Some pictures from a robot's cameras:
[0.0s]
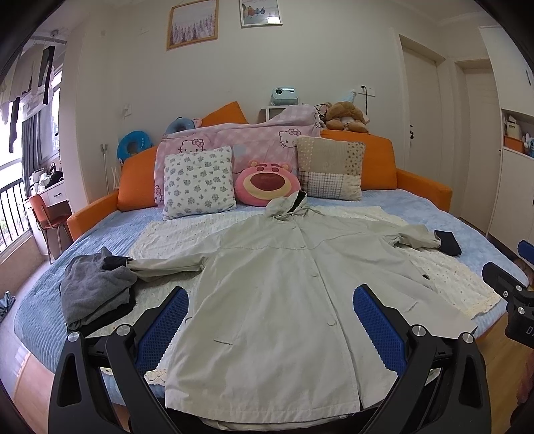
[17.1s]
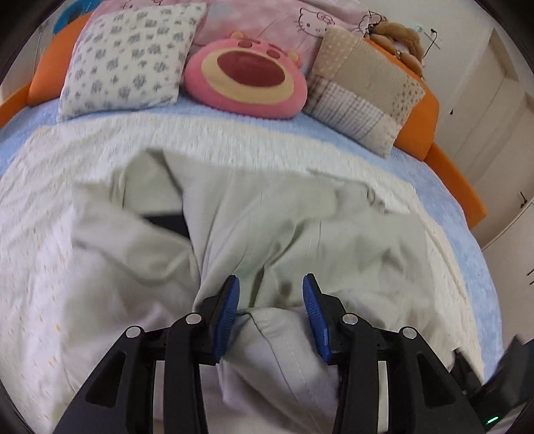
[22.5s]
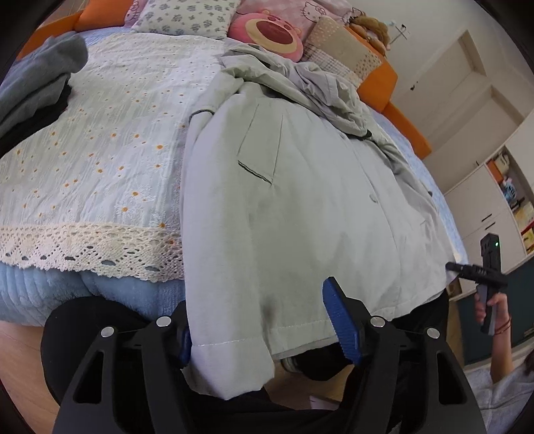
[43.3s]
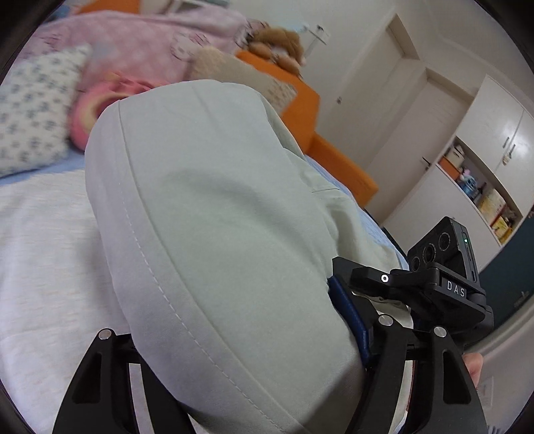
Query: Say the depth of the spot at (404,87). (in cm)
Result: 146 cm
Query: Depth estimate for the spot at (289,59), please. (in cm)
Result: 78 cm
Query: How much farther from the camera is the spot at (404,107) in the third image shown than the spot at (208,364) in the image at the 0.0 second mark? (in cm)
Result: 117 cm
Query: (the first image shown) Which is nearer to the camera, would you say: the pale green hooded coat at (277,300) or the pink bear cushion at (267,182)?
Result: the pale green hooded coat
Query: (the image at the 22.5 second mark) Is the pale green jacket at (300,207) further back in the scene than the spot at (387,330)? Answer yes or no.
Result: yes
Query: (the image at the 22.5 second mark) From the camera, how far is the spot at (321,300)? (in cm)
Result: 15 cm
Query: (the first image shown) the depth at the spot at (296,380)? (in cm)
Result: 26 cm
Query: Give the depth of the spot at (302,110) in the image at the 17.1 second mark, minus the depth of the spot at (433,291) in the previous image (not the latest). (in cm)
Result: 35 cm
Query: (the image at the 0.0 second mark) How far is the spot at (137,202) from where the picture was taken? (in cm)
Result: 114 cm
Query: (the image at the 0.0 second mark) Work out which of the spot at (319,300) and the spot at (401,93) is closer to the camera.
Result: the spot at (319,300)
